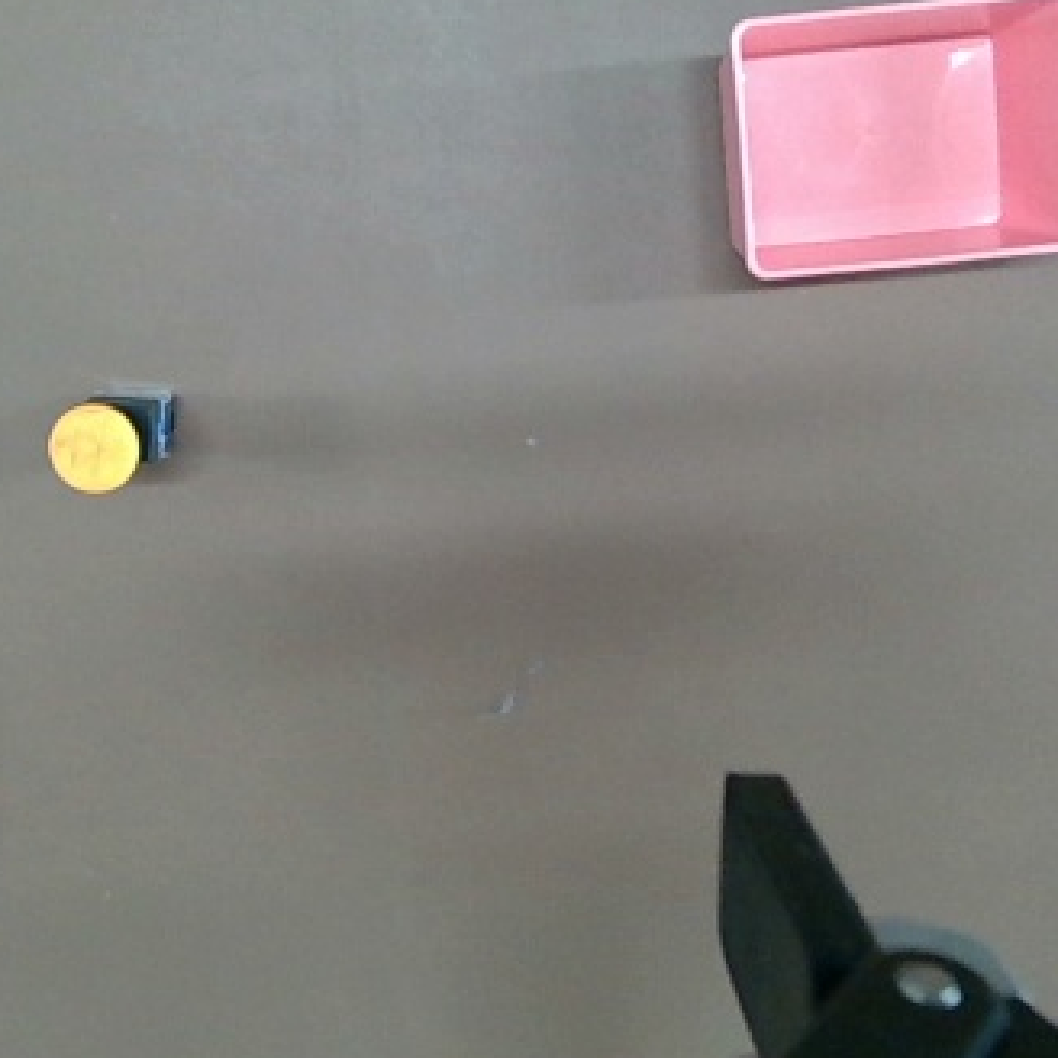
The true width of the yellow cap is 41 millimeters.
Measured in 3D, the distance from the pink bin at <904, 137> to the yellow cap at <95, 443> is 400 millimeters.
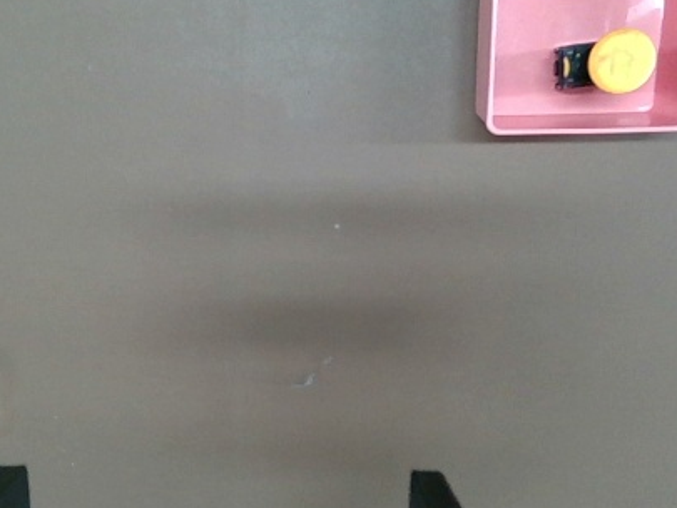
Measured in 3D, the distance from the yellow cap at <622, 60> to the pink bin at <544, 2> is 96 millimeters.
